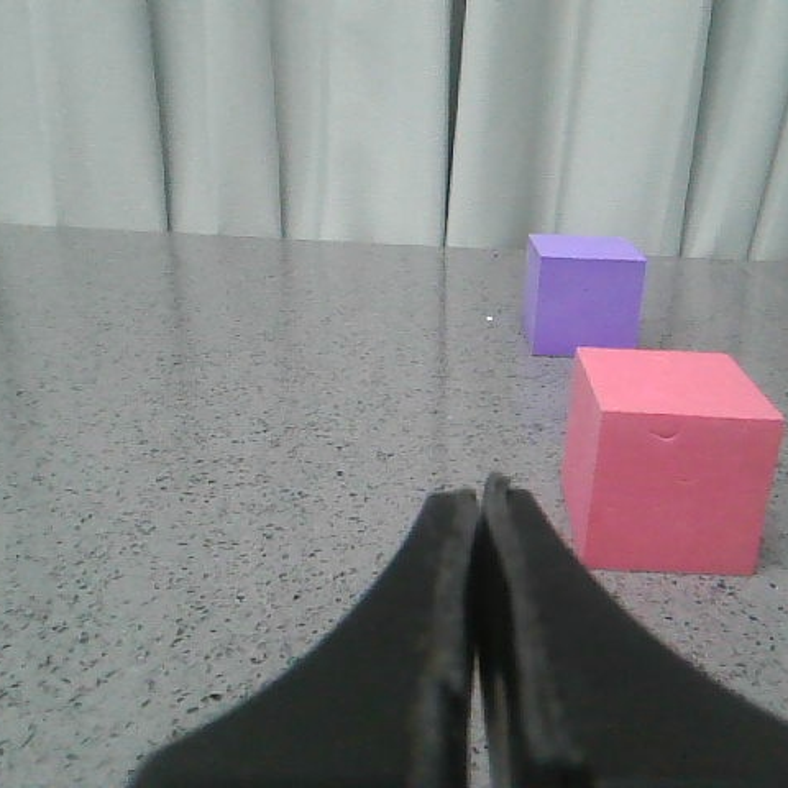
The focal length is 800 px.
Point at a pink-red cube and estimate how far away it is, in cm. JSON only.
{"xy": [675, 435], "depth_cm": 25.7}
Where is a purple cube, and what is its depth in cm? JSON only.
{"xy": [583, 296], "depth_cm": 45.8}
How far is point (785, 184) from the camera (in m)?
0.705
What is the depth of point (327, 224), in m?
0.715
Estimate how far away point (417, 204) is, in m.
0.711
